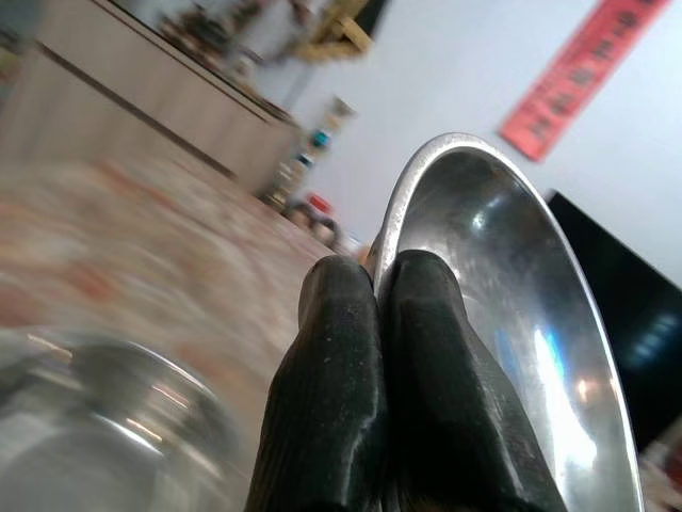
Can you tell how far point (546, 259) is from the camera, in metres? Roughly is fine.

Approximately 0.22 metres.

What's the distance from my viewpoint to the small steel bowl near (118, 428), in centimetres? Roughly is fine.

Approximately 26 centimetres.

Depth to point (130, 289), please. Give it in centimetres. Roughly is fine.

Approximately 41 centimetres.

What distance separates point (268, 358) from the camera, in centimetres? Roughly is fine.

Approximately 45 centimetres.

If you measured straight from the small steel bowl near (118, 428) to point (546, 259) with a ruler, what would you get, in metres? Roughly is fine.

Approximately 0.26 metres.

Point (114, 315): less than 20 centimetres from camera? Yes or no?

No.

